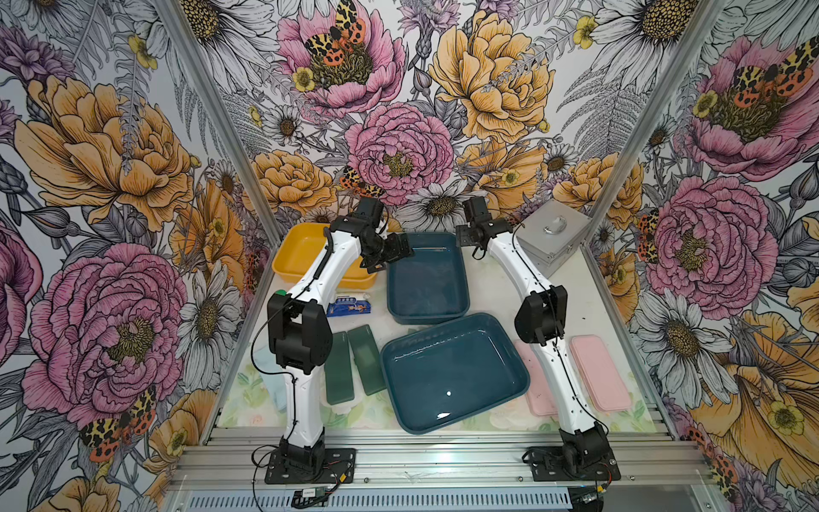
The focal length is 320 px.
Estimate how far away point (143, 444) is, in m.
0.67
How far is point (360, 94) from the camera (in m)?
0.88
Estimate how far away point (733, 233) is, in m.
0.69
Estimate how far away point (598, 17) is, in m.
0.76
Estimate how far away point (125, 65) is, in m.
0.62
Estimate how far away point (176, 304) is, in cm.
75.9
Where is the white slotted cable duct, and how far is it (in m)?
(339, 501), 0.718 m
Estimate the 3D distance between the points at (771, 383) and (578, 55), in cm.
82.5
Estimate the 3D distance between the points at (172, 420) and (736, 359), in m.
1.25
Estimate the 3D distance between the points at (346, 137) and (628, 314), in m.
1.04
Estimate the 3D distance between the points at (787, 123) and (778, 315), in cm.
35.1
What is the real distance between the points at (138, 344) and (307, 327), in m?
0.41
